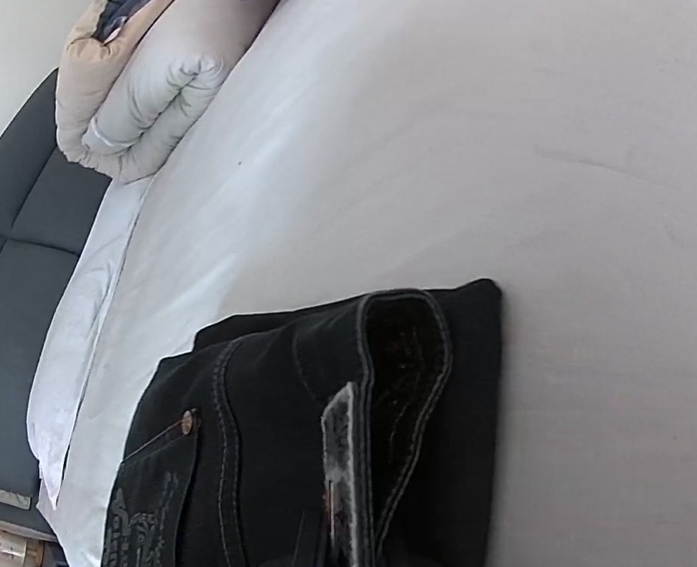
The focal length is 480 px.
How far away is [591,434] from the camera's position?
10.3cm

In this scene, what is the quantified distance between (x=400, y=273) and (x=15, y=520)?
5.670 ft

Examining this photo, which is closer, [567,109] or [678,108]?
[678,108]

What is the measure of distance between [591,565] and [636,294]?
7.0cm

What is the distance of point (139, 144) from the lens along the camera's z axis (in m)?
1.28

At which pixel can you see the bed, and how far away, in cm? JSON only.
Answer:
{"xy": [695, 246], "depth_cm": 10.1}

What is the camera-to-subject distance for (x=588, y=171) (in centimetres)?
14.0

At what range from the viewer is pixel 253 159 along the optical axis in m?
0.47

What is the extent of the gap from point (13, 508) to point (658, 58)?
1871 mm

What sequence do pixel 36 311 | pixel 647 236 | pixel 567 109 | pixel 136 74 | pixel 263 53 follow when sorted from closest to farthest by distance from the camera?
pixel 647 236, pixel 567 109, pixel 263 53, pixel 136 74, pixel 36 311

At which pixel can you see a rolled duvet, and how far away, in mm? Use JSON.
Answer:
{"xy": [148, 85], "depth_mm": 1046}

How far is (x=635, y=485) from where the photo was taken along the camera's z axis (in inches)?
3.43

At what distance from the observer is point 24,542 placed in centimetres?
125.3

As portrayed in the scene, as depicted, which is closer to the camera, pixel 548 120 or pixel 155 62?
pixel 548 120

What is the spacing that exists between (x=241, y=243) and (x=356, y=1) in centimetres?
32.7

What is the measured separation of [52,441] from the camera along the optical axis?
3.486 feet

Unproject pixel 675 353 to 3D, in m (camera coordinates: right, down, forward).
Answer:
(0.079, 0.012, 0.094)

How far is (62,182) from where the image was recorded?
71.67 inches

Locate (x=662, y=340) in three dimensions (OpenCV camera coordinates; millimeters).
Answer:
(78, 10, 98)
